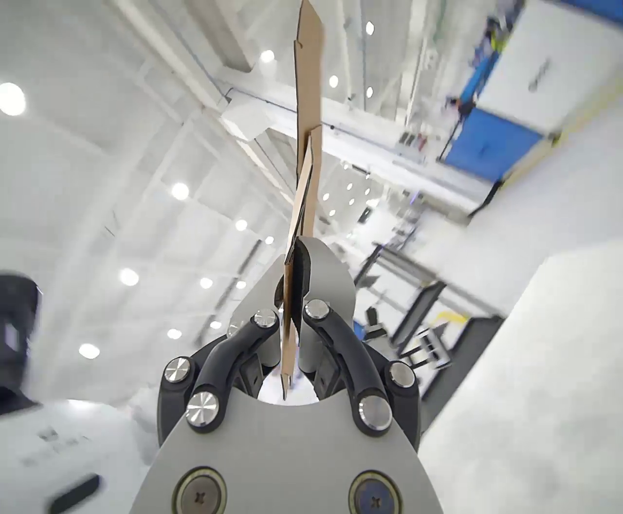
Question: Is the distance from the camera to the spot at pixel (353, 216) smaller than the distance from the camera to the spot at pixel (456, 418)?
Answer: No

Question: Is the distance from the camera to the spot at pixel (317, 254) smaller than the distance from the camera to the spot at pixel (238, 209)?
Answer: Yes

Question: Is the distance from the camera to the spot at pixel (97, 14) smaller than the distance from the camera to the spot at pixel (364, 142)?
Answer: Yes

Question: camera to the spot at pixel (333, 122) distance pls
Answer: 360 cm

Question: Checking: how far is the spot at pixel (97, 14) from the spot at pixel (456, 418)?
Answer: 398 cm

